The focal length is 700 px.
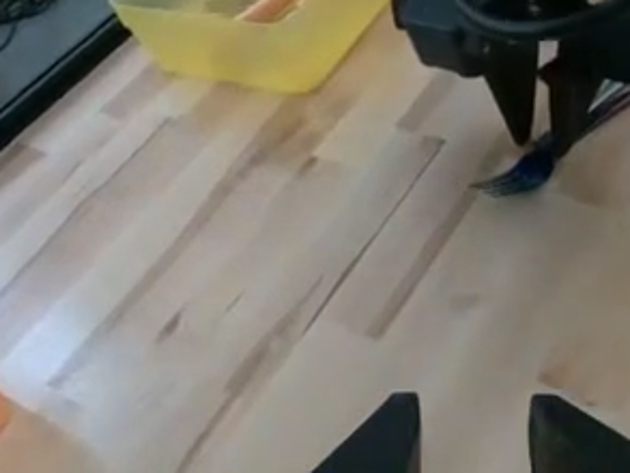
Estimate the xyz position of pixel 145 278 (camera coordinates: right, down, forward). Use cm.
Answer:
(-11.0, 2.9, 47.7)

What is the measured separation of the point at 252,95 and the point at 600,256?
12.40 inches

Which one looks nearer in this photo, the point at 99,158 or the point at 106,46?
the point at 99,158

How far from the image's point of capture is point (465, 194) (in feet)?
1.44

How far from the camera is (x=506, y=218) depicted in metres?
0.42

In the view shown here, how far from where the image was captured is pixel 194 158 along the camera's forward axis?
0.55 meters

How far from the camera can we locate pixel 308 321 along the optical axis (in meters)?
0.41

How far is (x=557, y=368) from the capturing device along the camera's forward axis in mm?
338

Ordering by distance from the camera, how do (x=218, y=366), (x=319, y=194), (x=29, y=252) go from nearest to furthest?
(x=218, y=366) → (x=319, y=194) → (x=29, y=252)

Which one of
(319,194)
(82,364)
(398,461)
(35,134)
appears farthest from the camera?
(35,134)

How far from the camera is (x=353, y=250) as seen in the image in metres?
0.44

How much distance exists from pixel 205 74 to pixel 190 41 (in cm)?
3.5

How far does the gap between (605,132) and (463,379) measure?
199mm

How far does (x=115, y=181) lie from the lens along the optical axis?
1.830ft

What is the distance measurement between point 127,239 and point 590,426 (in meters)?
0.45

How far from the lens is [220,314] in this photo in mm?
435

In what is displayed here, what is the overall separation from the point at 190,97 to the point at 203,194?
0.402ft

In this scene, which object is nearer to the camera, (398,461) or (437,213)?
(398,461)

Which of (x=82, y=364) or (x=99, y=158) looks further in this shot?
(x=99, y=158)

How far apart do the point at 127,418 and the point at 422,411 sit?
171 mm

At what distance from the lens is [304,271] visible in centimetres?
43.7

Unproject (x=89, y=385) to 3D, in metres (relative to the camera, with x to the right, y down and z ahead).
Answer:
(-0.133, 0.090, 0.431)

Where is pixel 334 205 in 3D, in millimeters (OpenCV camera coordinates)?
(14, -20, 468)
